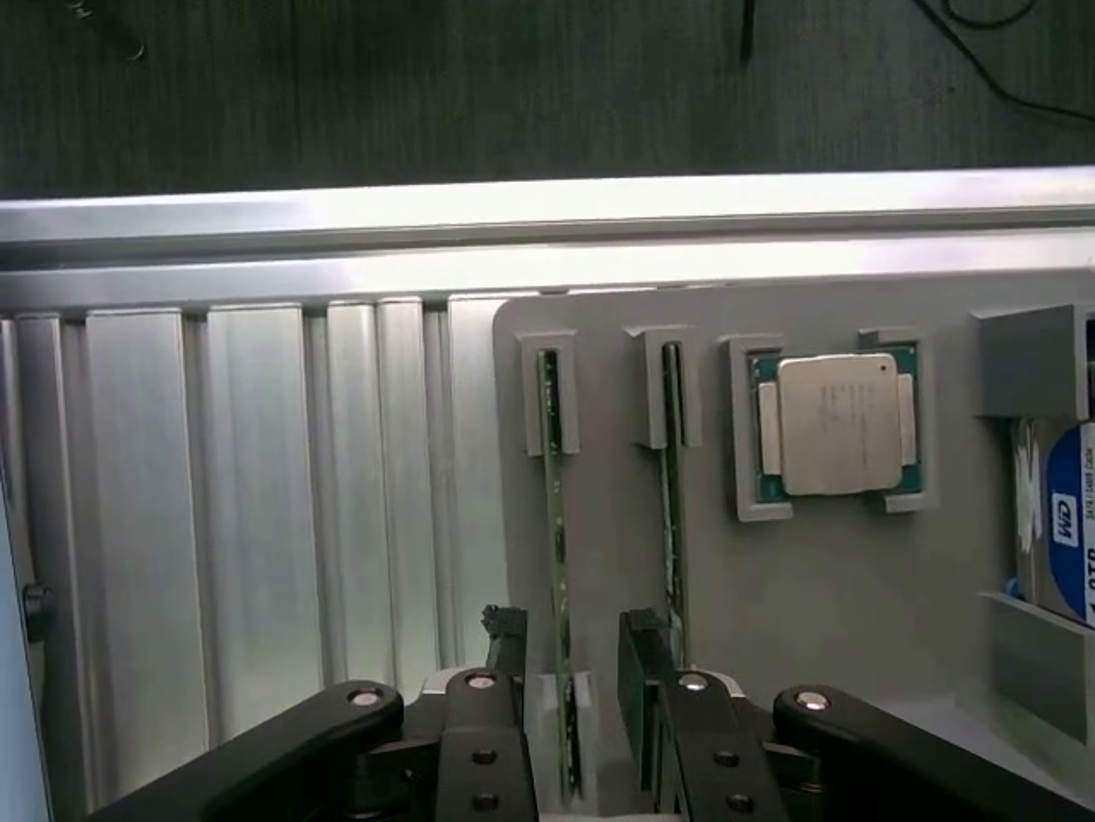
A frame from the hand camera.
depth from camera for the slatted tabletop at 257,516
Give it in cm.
around 22 cm
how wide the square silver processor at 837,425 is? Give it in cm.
around 4 cm
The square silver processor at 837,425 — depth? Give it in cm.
around 21 cm
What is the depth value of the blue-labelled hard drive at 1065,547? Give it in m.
around 0.20 m
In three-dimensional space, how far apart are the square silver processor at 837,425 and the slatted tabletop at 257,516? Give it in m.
around 0.19 m
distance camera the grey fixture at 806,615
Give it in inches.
around 9 in
